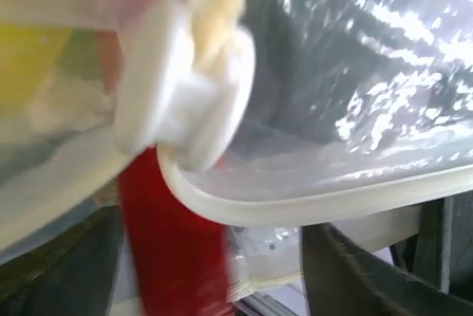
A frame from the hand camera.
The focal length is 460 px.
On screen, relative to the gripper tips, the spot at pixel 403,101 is higher.
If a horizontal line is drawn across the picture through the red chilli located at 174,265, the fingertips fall above it.
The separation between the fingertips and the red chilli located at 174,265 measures 3.0 centimeters.
